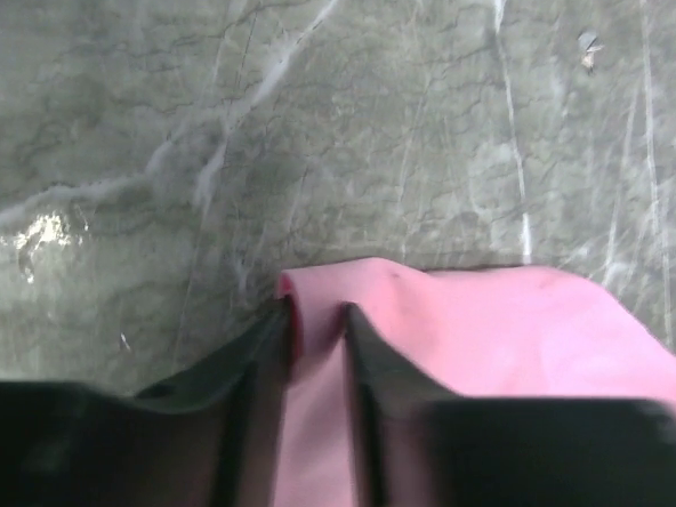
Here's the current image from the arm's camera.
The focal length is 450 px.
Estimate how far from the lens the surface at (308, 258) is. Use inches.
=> Looks like 6.2 inches.
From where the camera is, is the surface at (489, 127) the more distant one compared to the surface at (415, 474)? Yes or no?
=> yes
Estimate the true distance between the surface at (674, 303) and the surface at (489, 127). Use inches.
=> Best guess: 6.7 inches.
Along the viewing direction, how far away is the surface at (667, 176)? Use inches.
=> 9.7 inches, roughly.
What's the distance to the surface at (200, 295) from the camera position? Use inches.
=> About 5.6 inches.
